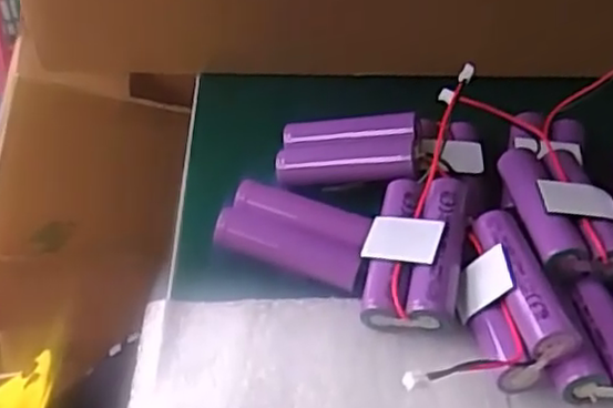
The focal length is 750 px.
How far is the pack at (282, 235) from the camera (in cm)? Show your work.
Opposite edges: (220, 212), (363, 261)
Physical size ≈ 6.6 cm
Size in the image = √((363 - 220)² + (261 - 212)²) = 151 px
Depth = focal length × physical size / size in the image = 750 × 6.6 / 151 = 32.8 cm
